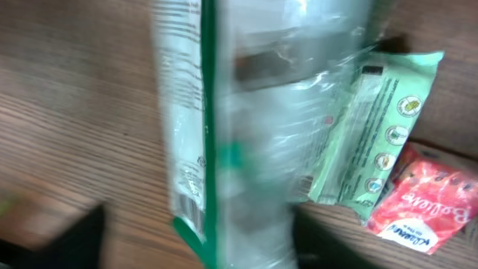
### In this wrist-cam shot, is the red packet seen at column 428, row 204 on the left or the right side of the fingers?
Right

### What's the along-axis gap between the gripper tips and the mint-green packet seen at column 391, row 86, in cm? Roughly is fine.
8 centimeters

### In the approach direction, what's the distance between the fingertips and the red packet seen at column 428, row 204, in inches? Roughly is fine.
3 inches

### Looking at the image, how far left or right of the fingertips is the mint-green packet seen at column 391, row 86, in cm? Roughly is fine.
11 centimeters right

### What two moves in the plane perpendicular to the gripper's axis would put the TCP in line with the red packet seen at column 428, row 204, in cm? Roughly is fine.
15 centimeters right; 6 centimeters down

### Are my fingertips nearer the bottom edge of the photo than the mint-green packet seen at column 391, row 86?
Yes

